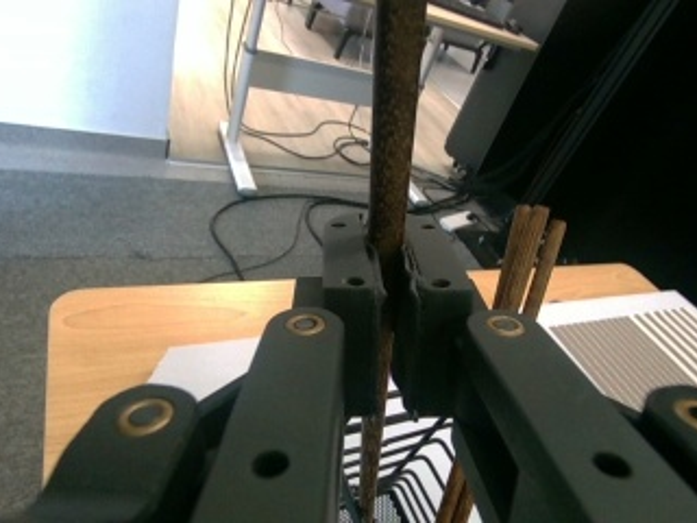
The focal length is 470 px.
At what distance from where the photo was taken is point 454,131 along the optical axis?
235.5cm

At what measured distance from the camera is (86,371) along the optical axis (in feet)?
1.07

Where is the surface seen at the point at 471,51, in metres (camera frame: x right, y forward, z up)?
(1.060, 4.057, 1.813)

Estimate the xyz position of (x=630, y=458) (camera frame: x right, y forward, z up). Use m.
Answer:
(0.030, 0.050, -0.021)

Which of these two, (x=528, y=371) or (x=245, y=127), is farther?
(x=245, y=127)

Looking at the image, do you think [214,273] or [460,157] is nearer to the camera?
[214,273]

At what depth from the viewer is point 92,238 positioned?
128.8 cm

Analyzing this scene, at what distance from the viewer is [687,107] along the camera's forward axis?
1390mm

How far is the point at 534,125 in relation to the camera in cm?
180.0

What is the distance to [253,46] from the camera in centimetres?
165.8

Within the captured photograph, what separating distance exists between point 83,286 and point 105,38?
0.74 m

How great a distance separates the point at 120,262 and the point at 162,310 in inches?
38.65

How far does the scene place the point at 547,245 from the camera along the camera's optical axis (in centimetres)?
21.7

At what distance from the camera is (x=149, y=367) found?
344 millimetres

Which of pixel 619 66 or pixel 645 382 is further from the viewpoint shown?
pixel 619 66

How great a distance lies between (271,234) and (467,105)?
124.4cm

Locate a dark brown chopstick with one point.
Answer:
(395, 107)
